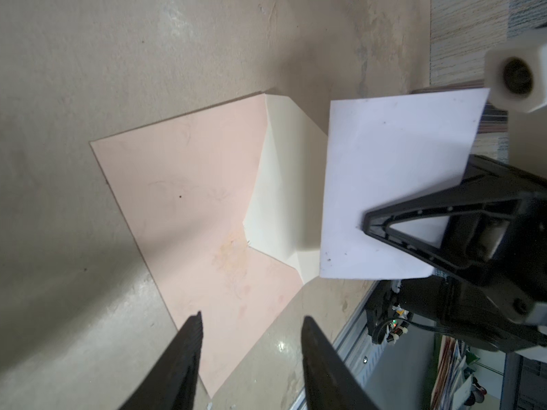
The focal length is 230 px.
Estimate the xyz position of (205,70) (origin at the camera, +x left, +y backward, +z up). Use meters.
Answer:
(0.040, -0.128, 0.073)

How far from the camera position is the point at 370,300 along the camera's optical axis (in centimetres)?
34.3

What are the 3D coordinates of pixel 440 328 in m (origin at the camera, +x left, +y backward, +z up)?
(-0.220, -0.336, -0.153)

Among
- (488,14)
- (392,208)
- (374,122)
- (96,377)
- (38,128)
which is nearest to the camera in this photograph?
(38,128)

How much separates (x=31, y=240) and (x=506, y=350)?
1.448 feet

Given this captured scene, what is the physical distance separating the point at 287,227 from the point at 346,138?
8.1 centimetres

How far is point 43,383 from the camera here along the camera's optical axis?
8.9cm

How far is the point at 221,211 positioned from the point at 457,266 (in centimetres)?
15.7

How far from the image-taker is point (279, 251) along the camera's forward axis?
0.191 metres

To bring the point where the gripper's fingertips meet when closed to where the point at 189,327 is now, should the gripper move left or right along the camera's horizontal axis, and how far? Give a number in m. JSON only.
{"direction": "left", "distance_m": 0.020}

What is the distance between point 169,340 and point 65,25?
14.9 centimetres

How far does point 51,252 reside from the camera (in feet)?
0.283

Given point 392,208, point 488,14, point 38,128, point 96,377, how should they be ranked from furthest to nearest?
point 488,14 → point 392,208 → point 96,377 → point 38,128

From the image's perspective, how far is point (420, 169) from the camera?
0.509 feet

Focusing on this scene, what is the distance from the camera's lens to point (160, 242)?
0.389ft

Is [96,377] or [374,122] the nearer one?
[96,377]

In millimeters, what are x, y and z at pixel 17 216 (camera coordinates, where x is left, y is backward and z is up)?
(97, -78, -4)

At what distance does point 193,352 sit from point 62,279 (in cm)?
6.4

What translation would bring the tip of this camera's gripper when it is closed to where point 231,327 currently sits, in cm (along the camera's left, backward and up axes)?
(2.0, -6.6, -3.2)

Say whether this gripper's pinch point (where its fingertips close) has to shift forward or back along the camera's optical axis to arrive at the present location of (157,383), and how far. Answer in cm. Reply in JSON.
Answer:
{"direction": "back", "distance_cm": 3.4}

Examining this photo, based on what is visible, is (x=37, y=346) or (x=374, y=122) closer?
(x=37, y=346)

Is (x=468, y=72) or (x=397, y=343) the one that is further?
(x=468, y=72)

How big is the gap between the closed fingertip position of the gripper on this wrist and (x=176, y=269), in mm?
57

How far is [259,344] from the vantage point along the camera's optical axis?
185 mm

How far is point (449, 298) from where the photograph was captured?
0.332 meters

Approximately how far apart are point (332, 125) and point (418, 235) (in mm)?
97

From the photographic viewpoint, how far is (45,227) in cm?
8.4
